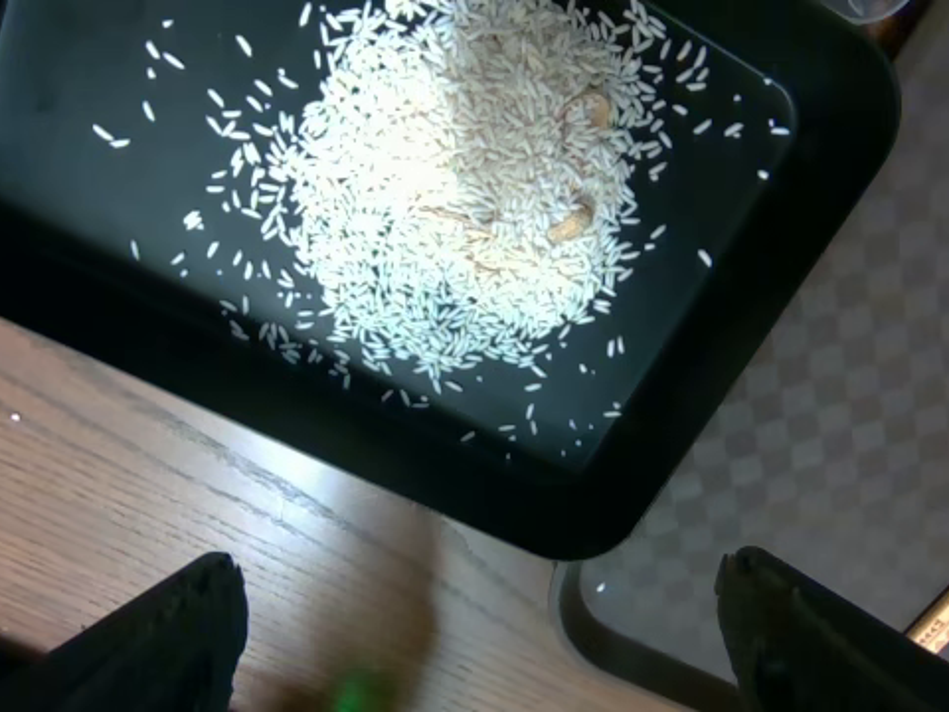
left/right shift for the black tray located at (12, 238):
Left: 16.3 cm.
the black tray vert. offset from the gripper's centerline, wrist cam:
Up: 1.1 cm.
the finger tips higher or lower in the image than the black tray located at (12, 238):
Lower.
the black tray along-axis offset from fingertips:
14.8 cm.
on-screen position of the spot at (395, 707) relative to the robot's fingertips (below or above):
Below.
